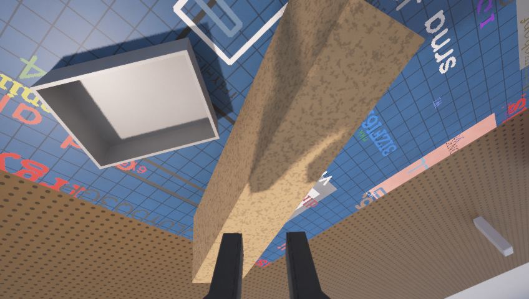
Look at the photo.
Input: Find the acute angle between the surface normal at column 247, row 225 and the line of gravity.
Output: About 0°
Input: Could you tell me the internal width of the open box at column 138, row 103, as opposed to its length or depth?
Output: About 6.4 cm
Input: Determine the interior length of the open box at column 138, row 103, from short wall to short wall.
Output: About 8.9 cm
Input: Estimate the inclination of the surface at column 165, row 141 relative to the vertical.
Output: About 0°
